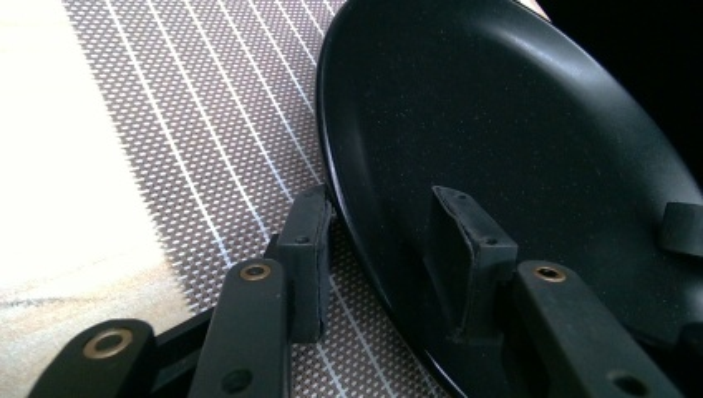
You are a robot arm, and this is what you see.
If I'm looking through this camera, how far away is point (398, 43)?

Close to 17.0 cm.

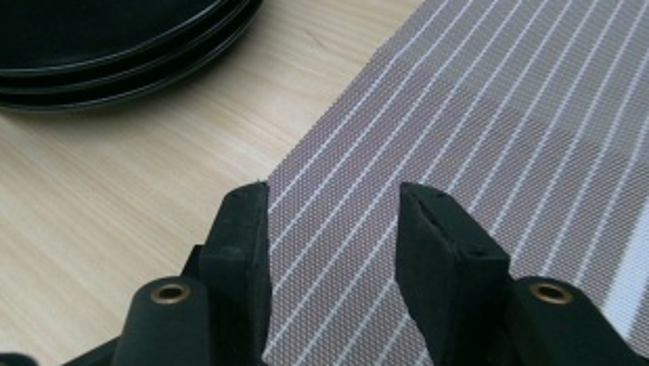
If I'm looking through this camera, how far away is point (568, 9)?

Close to 28.9 cm.

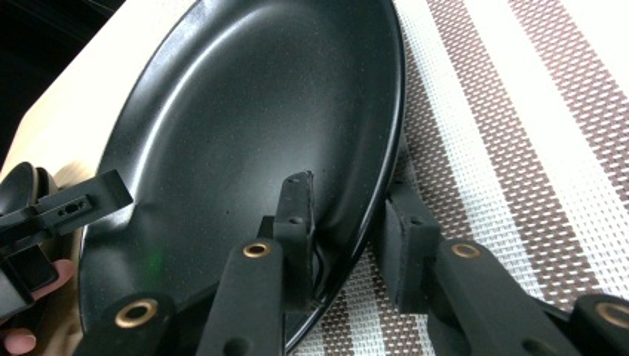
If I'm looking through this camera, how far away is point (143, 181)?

Close to 23.1 cm.

